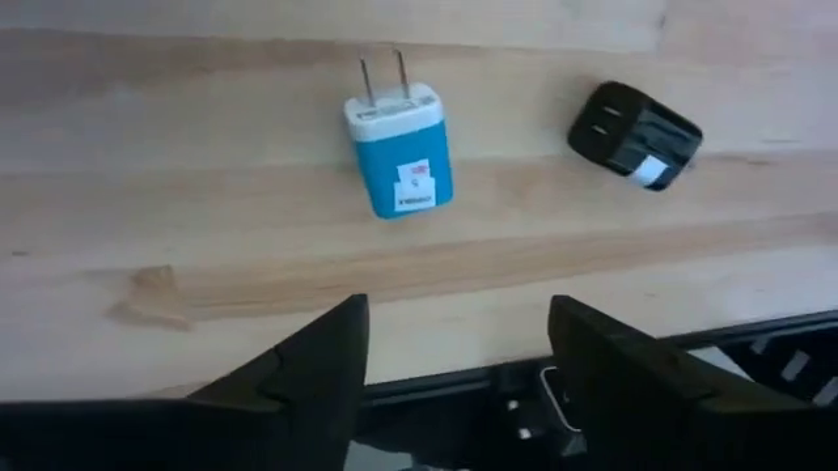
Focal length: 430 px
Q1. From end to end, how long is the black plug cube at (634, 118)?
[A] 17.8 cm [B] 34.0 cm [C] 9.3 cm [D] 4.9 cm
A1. [D] 4.9 cm

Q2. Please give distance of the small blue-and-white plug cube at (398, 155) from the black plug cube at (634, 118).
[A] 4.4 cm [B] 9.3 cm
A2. [B] 9.3 cm

